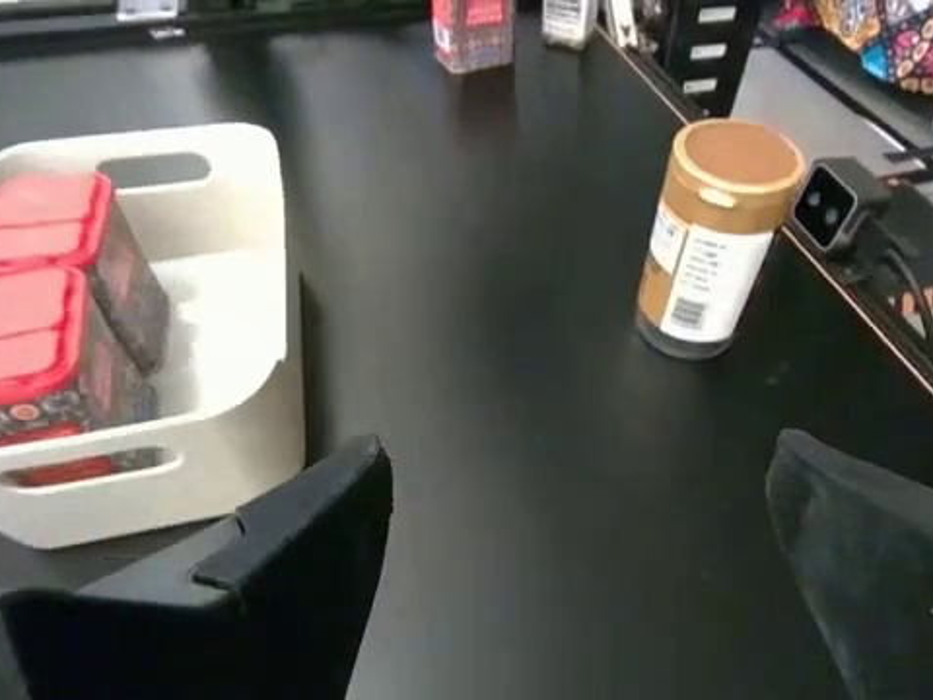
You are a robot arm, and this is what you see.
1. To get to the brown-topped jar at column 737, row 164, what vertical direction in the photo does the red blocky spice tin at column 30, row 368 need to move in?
up
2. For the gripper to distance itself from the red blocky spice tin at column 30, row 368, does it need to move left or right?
right
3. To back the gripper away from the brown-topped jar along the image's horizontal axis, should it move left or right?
left
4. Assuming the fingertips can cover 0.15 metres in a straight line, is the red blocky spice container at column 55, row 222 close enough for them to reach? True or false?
false
